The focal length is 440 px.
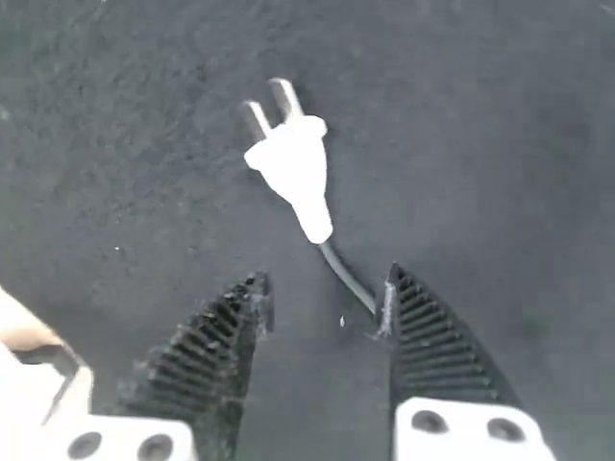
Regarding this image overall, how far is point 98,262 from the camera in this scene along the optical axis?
0.15m

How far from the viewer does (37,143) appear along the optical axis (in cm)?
13.2

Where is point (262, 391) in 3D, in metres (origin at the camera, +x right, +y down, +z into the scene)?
(-0.016, 0.070, 0.182)

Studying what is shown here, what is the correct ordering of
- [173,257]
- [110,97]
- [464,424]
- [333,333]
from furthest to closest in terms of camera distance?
[333,333], [173,257], [110,97], [464,424]

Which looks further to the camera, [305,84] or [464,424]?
[305,84]

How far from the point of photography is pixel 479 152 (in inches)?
5.55

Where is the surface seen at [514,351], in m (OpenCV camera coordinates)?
(0.088, 0.053, 0.182)

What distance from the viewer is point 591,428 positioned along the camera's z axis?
20.5 cm

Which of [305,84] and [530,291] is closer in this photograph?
[305,84]

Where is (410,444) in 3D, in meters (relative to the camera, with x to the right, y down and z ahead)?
(0.018, 0.036, 0.072)

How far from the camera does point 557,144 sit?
141mm

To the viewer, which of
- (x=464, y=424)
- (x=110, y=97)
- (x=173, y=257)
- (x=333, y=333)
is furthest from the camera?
(x=333, y=333)

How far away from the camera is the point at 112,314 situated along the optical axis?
160 mm

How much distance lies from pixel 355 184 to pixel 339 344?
0.07 metres

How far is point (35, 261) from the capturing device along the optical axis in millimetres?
149

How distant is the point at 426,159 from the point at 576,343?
0.357 ft

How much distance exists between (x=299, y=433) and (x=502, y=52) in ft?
0.56

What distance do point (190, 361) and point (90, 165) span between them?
76 millimetres

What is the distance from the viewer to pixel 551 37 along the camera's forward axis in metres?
0.13

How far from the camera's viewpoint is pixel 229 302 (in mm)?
110

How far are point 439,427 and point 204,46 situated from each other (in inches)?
4.31

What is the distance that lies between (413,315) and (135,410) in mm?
63
